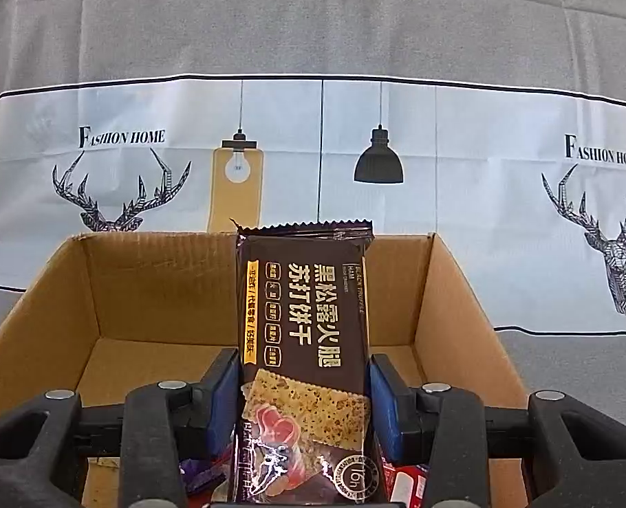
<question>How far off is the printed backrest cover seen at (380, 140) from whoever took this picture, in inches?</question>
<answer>around 23.3in</answer>
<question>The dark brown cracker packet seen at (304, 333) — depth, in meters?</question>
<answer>around 0.140m</answer>
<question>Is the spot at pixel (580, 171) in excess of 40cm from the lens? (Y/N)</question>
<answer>Y</answer>
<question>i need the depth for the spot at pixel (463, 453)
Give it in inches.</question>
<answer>around 2.9in</answer>
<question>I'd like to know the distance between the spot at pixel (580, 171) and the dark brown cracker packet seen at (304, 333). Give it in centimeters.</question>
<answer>around 56.0cm</answer>
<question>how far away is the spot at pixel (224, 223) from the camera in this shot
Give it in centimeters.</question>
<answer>around 60.2cm</answer>
